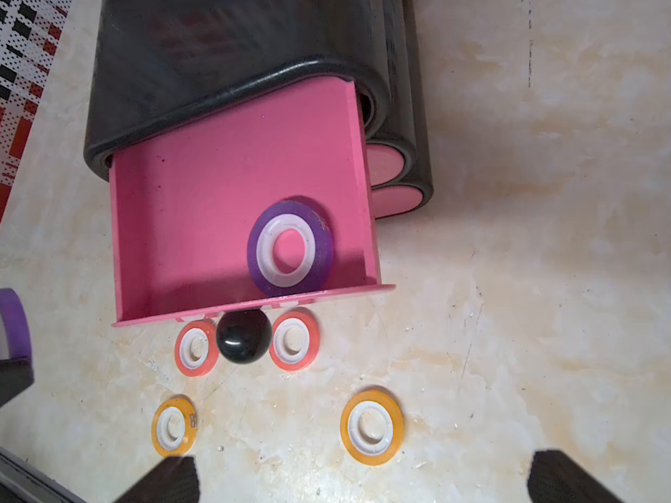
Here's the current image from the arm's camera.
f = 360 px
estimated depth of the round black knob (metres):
0.202
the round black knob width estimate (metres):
0.030
